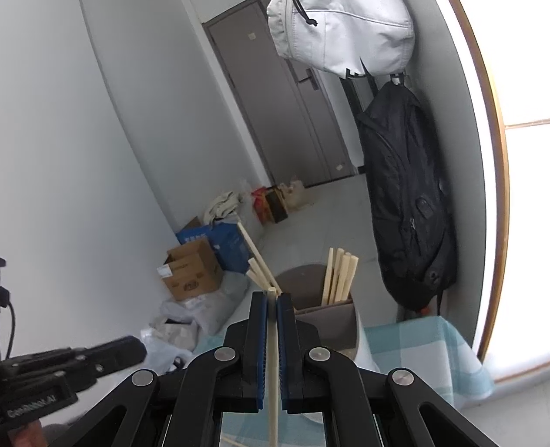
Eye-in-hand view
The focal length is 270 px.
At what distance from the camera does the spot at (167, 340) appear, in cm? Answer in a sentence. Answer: The estimated depth of the spot at (167, 340) from the camera is 107 centimeters.
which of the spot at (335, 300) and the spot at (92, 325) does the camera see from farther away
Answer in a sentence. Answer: Between the spot at (335, 300) and the spot at (92, 325), the greater distance from the camera belongs to the spot at (92, 325).
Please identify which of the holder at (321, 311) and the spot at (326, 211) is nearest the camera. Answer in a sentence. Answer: In this photo, of the holder at (321, 311) and the spot at (326, 211), the one closer to the camera is the holder at (321, 311).
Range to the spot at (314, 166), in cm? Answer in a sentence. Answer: The spot at (314, 166) has a depth from the camera of 257 centimeters.
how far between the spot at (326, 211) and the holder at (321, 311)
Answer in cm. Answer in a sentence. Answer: The distance separating the spot at (326, 211) and the holder at (321, 311) is roughly 171 centimeters.
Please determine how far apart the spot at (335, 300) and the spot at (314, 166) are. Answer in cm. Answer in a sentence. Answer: The real-world distance between the spot at (335, 300) and the spot at (314, 166) is approximately 241 centimeters.
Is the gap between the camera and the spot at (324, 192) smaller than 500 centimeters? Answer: yes
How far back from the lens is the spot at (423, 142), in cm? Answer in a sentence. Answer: In this image, the depth of the spot at (423, 142) is roughly 38 centimeters.
